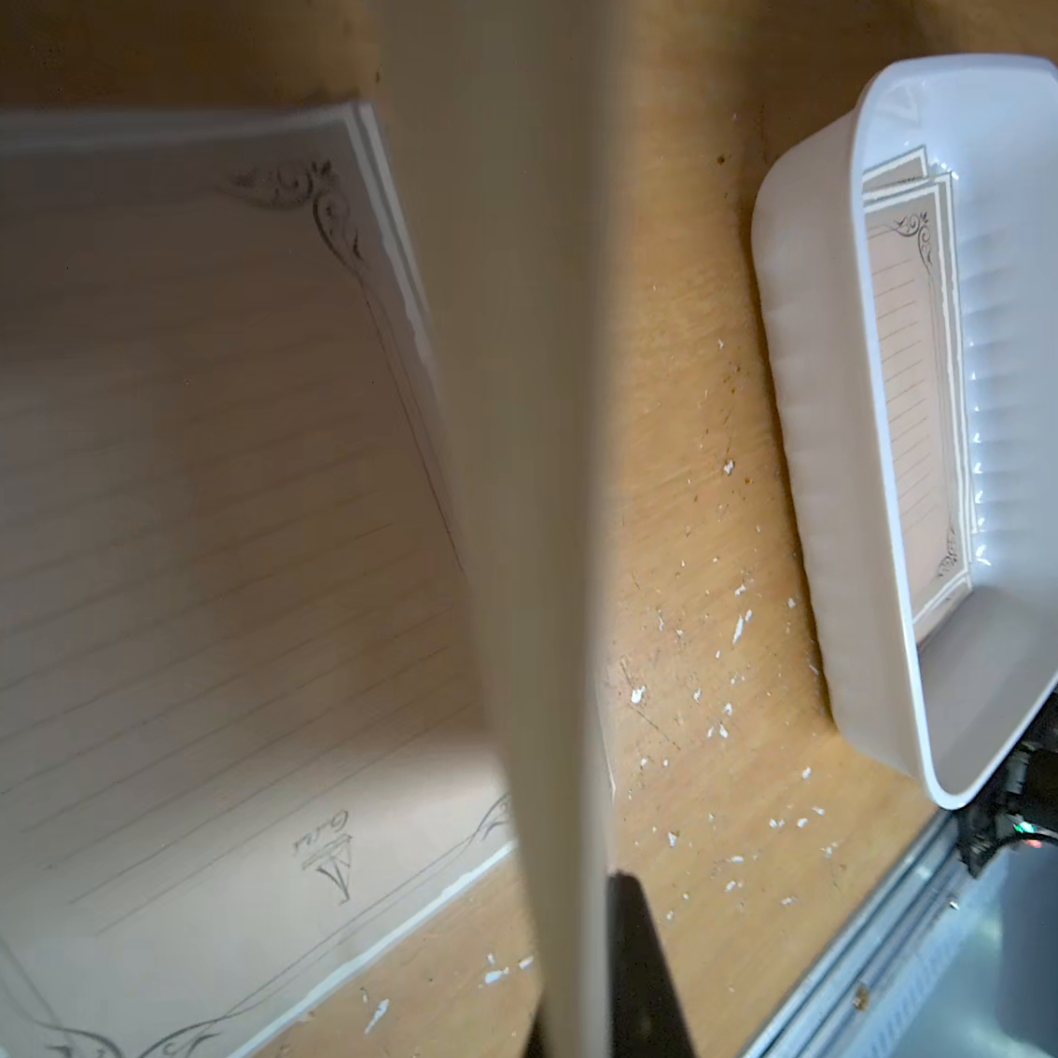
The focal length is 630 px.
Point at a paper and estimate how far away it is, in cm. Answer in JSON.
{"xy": [911, 213], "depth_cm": 38.4}
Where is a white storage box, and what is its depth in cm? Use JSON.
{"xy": [967, 119], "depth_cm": 33.8}
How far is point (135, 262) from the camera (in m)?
0.171
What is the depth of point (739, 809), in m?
0.348
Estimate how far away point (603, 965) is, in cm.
7.8
